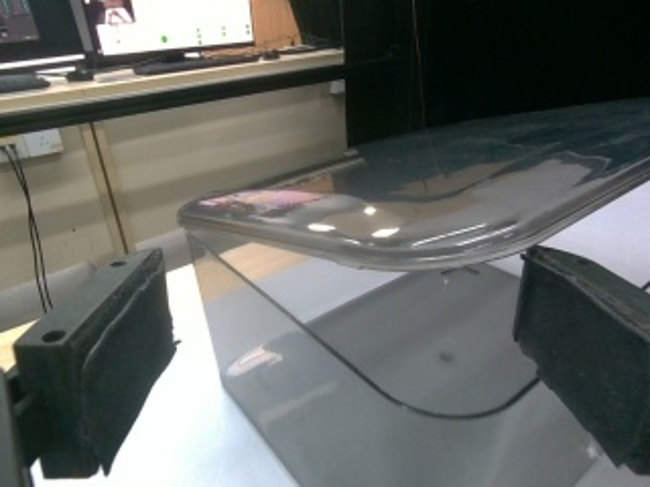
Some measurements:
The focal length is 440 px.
(1) I'd like the distance from the camera to the point at x=100, y=27. A rough figure will do. Answer in a sentence.
Solution: The distance between the lens and the point at x=100, y=27 is 55 in.
(2) Next: depth of the point at x=21, y=315 minus depth of the point at x=421, y=354. A rough figure will do. Answer in a sentence.
Solution: The point at x=21, y=315 is more remote from the camera than the point at x=421, y=354 by 47 in.
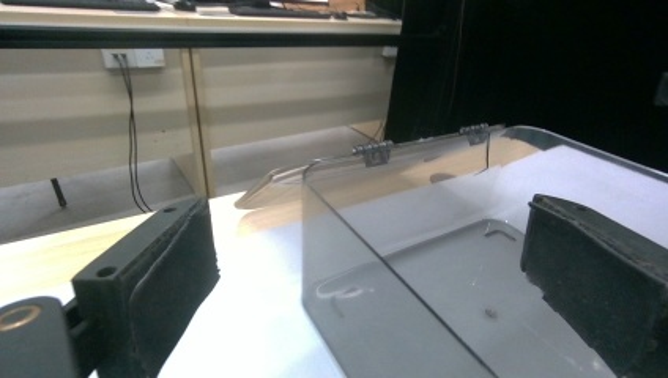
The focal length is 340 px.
(3) I'd like the distance from the camera to the point at x=197, y=87. A rough figure will do. Answer in a sentence.
Solution: The distance between the lens and the point at x=197, y=87 is 49 in.
